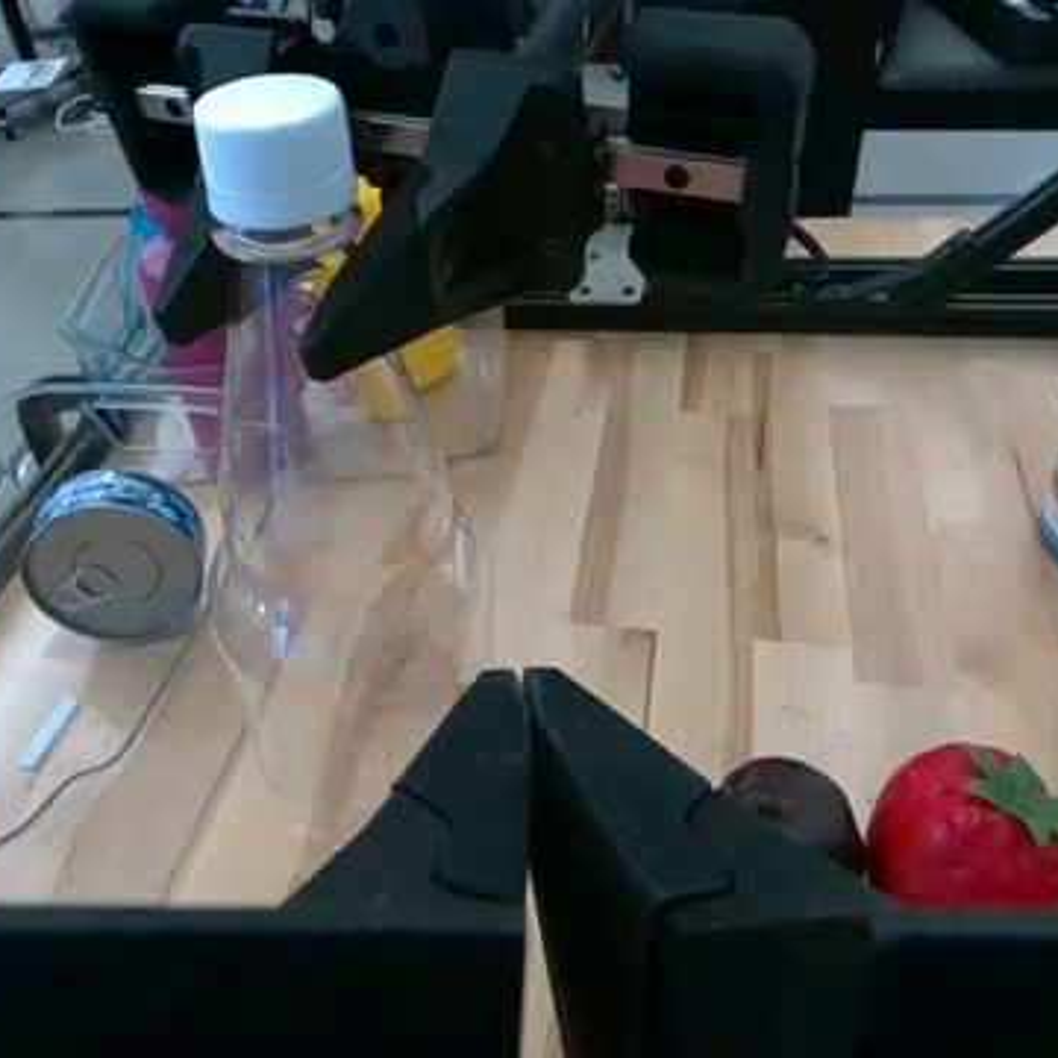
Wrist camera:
object width the white cap (cm) = 2.9
the white cap depth value (cm) = 17.8
